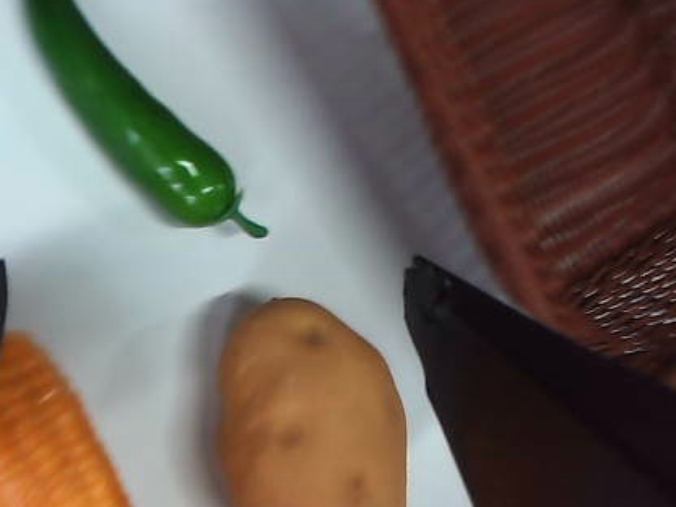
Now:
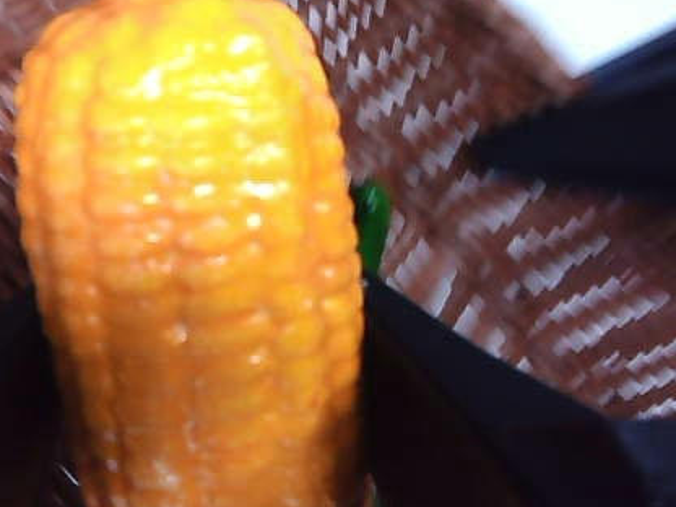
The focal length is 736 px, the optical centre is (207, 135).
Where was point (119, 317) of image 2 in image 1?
moved
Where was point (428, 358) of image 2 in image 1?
on the gripper
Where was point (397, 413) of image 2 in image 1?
on the gripper
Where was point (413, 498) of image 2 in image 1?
on the gripper
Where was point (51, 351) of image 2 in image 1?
on the gripper
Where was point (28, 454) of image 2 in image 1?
on the gripper
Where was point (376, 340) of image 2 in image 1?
on the gripper
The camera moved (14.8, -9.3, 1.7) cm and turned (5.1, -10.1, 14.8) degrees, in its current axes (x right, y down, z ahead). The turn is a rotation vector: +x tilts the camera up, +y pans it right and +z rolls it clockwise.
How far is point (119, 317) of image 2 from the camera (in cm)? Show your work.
Same point in image 1: it moved, so can't triangulate
Depth ≈ 9.1 cm
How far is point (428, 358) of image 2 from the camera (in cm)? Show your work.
Same point in image 1: it moves with the camera, so can't triangulate
Depth ≈ 9.3 cm
